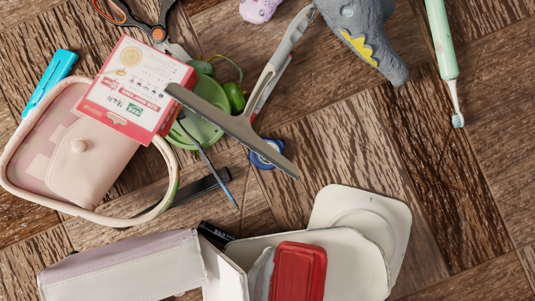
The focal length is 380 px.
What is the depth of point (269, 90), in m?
0.608
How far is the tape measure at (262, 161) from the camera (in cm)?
61.4
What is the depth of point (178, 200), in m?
0.611
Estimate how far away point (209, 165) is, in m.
0.562
